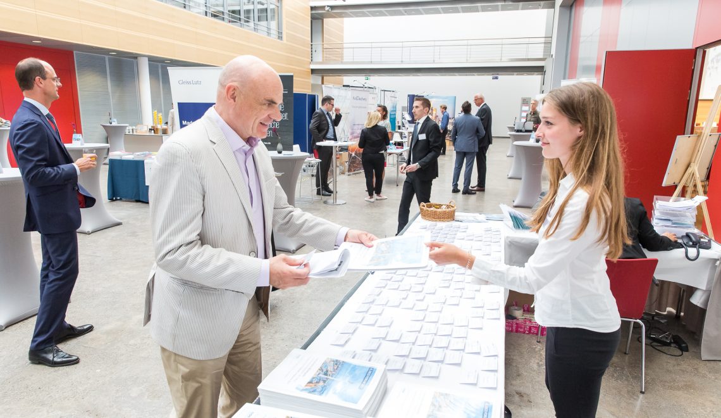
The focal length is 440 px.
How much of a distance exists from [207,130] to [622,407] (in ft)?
8.47

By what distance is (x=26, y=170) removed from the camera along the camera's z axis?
2.54 metres

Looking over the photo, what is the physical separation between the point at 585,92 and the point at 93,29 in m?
12.9

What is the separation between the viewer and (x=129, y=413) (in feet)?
7.66

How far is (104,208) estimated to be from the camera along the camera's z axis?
5996 mm

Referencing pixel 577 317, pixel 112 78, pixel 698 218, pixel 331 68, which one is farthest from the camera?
pixel 331 68

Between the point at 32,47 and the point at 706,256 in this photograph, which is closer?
the point at 706,256

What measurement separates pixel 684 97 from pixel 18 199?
581 cm

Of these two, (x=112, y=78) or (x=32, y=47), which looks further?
(x=112, y=78)

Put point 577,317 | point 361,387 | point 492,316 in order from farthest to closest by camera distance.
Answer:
1. point 492,316
2. point 577,317
3. point 361,387

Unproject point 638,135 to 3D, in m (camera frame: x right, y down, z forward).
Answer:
(2.84, -0.75, 4.55)

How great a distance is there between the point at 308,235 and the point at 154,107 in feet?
48.7

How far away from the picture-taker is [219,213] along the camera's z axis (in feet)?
4.29

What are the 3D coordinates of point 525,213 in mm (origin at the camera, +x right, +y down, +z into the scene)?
(2547, 63, 6848)

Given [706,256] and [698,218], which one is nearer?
[706,256]

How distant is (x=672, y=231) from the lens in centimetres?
312

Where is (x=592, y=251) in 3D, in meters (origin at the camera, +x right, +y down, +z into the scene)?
(0.71, 0.13, 1.37)

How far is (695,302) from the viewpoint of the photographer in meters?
2.96

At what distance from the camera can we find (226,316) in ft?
4.50

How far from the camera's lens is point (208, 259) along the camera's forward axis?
1.23 m

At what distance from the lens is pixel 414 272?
2.37 meters

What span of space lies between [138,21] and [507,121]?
1890 cm

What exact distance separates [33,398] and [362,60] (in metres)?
23.7
